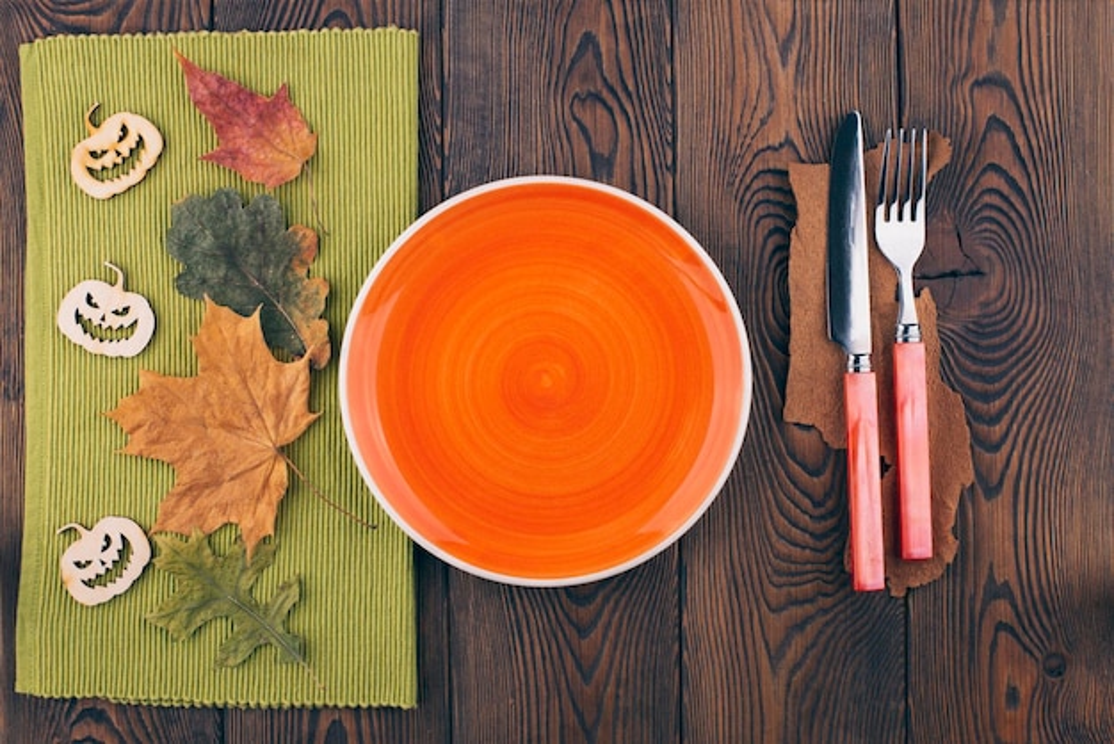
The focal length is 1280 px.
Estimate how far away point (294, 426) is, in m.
0.648
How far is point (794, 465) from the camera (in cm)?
65.9
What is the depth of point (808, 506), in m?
0.659
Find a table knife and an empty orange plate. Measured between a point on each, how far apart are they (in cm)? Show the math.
Table knife: pixel (856, 349), depth ≈ 63.8 cm
Empty orange plate: pixel (547, 380), depth ≈ 63.6 cm
Difference in the image plane ≈ 15.5 cm
Depth difference = 63.8 − 63.6 = 0.2 cm
Total distance = √(difference in the image plane² + depth difference²) = √(15.5² + 0.2²) = 15.5 cm
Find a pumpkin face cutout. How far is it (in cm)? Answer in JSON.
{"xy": [107, 317], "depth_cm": 66.0}
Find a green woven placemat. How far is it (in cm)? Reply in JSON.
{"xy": [91, 387], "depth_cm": 66.1}
